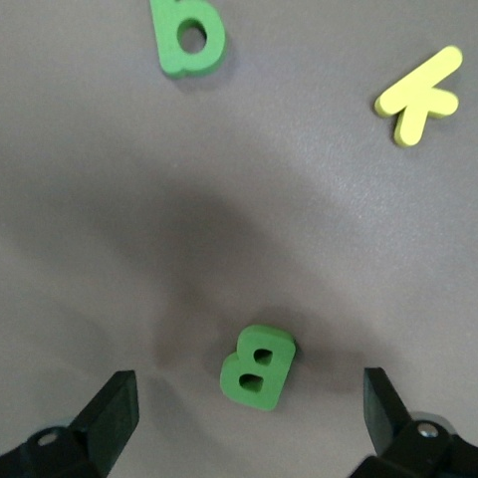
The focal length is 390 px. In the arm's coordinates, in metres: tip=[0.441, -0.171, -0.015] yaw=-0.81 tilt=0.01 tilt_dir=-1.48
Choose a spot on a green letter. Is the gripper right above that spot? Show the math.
Green letter: at (173, 17)
Spot straight below the gripper: (251, 380)
Error right in the image ~ -0.024 m
Error up in the image ~ 0.140 m
Image right, in the arm's axes = (cos(yaw), sin(yaw)) = (cos(-0.81), sin(-0.81)) = (0.689, -0.724)
Image up, in the arm's axes = (-sin(yaw), cos(yaw)) = (0.724, 0.689)
Move = error right * image right + error up * image up = -0.024 * (0.689, -0.724) + 0.140 * (0.724, 0.689) = (0.085, 0.114) m
New position = tip + move = (0.441, -0.171) + (0.085, 0.114) = (0.526, -0.057) m
Length of the move = sqrt(0.085**2 + 0.114**2) = 0.142 m
Lined up (within 0.02 m)? 0.142 >= 0.02, so no
